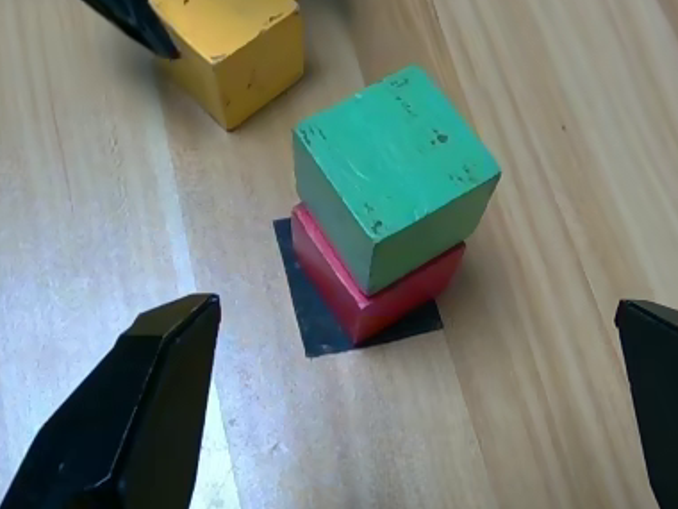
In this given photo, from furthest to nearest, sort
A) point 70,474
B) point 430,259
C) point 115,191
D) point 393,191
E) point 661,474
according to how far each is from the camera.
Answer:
point 115,191 > point 430,259 > point 393,191 > point 661,474 > point 70,474

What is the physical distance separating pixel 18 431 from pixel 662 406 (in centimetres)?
19.1

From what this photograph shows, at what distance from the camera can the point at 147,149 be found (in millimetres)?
266

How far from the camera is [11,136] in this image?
0.266 metres

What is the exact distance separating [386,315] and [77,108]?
145mm

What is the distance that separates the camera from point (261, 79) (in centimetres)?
26.3

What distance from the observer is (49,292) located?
241 millimetres

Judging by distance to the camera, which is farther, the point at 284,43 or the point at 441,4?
the point at 441,4

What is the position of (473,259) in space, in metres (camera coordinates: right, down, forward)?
(0.048, 0.002, 0.252)

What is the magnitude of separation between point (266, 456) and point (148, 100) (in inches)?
5.64

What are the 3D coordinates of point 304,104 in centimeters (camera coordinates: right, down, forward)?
(-1.3, -5.8, 27.8)

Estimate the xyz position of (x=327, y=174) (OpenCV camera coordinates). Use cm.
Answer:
(-0.3, -2.0, 17.6)

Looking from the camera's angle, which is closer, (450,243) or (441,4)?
(450,243)

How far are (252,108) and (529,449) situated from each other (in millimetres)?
159

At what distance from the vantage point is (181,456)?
0.345ft

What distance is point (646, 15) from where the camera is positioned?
304mm

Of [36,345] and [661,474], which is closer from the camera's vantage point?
[661,474]

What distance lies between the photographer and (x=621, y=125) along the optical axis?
279 millimetres

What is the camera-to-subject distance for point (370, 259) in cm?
17.8

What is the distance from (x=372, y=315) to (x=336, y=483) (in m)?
0.054

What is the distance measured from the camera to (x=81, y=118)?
0.271 meters

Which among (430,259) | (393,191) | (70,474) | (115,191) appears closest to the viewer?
(70,474)

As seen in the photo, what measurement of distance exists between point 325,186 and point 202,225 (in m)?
0.085
